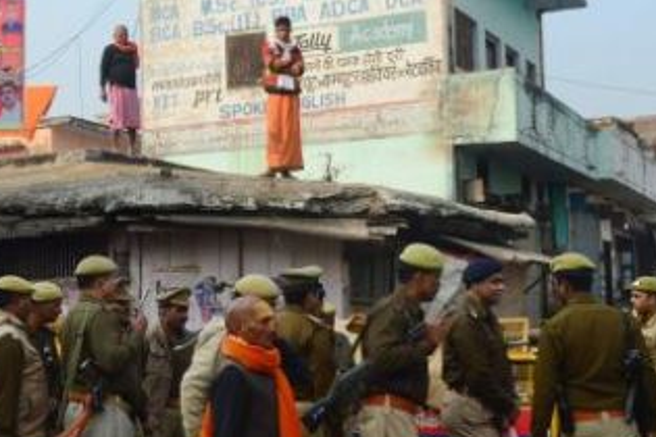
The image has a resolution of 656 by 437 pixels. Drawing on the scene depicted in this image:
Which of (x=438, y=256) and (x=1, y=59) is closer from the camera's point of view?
(x=438, y=256)

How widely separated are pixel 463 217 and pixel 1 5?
23.1 ft

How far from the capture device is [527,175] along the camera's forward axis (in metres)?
23.5

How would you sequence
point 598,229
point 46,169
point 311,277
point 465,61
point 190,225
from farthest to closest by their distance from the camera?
1. point 598,229
2. point 465,61
3. point 46,169
4. point 190,225
5. point 311,277

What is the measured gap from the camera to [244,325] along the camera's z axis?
5.29 meters

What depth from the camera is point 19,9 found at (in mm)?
10331

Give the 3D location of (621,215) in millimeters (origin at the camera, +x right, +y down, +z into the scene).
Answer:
(7522, -86, 29669)

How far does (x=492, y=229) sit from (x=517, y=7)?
30.7 feet

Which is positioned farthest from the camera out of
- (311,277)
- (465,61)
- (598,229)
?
(598,229)

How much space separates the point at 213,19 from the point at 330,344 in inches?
619

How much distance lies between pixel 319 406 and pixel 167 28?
17526 mm

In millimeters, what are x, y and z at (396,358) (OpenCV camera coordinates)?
(368, 753, 6205)

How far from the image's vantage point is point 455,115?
20056 millimetres

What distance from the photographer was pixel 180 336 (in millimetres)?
9045

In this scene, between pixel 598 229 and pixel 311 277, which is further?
pixel 598 229

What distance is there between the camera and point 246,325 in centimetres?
529

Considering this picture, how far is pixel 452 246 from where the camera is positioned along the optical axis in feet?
50.2

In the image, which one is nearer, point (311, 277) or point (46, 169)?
point (311, 277)

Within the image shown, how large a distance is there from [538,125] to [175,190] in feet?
33.4

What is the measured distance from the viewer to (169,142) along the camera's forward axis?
22.5m

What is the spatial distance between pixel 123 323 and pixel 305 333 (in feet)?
3.97

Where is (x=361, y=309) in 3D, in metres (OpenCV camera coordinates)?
(0.42, 1.14, 14.64)

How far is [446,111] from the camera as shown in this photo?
20116 mm
